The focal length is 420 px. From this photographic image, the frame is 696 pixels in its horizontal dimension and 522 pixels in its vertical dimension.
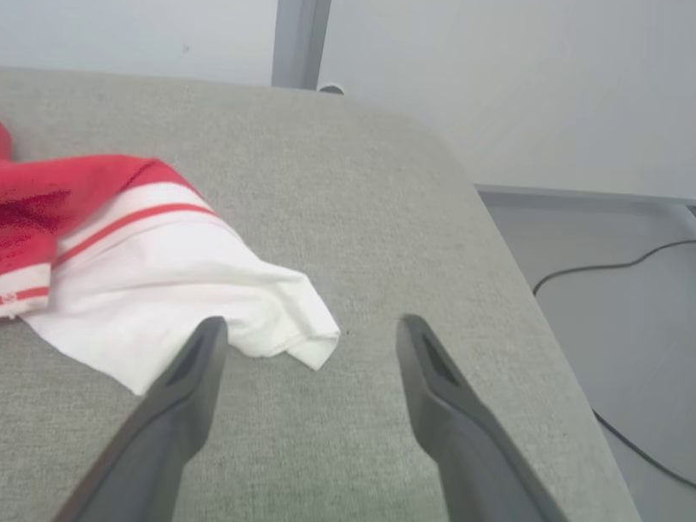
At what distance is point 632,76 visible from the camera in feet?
2.41

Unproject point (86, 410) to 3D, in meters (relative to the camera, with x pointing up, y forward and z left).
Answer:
(-0.061, 0.159, 0.105)

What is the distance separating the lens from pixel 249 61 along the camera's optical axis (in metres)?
0.51

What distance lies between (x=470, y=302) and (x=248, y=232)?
14.0cm

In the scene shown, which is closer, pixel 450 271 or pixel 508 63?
pixel 450 271

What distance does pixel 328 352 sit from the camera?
19.9cm

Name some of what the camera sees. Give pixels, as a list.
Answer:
- black cable [647, 458]

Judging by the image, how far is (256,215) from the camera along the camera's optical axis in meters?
0.25

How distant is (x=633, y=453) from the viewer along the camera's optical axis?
2.217 ft

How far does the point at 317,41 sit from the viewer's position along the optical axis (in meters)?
0.55

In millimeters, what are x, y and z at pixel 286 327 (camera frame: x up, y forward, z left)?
(-31, 193, 28)

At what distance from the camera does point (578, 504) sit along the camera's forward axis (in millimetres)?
202

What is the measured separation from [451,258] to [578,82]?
0.61m

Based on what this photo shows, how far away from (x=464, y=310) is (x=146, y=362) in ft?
0.58

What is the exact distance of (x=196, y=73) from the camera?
19.67 inches

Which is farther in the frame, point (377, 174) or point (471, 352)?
point (377, 174)

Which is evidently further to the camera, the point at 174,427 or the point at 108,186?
the point at 108,186

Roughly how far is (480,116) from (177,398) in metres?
0.75
